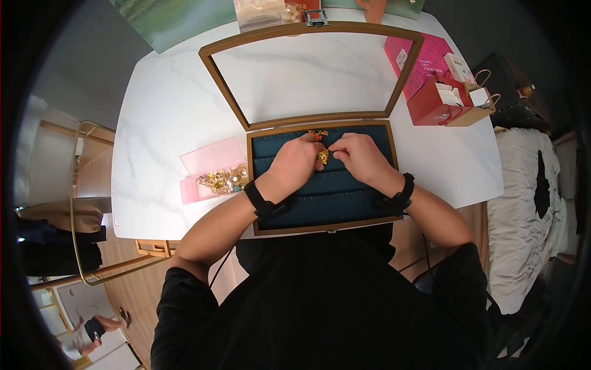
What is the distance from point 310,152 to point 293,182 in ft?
0.20

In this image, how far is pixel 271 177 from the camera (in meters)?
0.34

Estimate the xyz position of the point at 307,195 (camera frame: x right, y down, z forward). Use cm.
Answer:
(1.2, 1.0, 42.2)

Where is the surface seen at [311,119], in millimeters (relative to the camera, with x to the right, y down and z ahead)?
(23, -166, 417)

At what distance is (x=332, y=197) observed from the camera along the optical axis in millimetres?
420

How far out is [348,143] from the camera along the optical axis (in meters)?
0.35

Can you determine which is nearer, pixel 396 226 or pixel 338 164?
pixel 338 164

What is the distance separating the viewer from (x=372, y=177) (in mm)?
327

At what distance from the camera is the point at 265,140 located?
0.44m

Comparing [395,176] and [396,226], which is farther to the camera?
[396,226]

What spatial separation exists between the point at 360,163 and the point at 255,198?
19.8cm

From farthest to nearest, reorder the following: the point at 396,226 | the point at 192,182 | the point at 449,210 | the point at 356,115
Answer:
the point at 396,226, the point at 192,182, the point at 356,115, the point at 449,210

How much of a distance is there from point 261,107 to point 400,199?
1.338ft

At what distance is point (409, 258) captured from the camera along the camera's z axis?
1.02 meters

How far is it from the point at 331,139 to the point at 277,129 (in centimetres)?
13.1

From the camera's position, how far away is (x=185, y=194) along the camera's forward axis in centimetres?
45.6

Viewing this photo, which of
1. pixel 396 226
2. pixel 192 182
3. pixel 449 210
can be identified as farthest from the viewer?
pixel 396 226

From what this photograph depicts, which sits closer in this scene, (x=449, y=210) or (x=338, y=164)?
(x=449, y=210)

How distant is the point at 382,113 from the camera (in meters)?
0.41

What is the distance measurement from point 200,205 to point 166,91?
475 mm

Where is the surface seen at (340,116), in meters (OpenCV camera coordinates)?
(0.090, -0.174, 0.413)

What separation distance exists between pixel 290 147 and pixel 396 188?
0.21m

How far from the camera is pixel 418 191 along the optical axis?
0.30 meters
